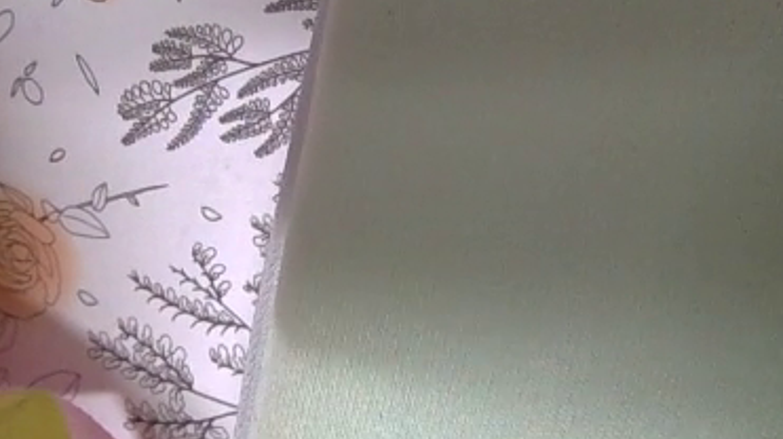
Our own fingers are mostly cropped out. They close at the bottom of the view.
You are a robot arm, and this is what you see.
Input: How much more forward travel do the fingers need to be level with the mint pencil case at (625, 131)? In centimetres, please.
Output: The mint pencil case at (625, 131) is 0.9 centimetres ahead.
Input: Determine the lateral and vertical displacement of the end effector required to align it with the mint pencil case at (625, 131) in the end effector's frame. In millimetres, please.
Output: In gripper coordinates, pointing the fingers straight at the mint pencil case at (625, 131) calls for a shift of 16 millimetres to the right and 33 millimetres up.
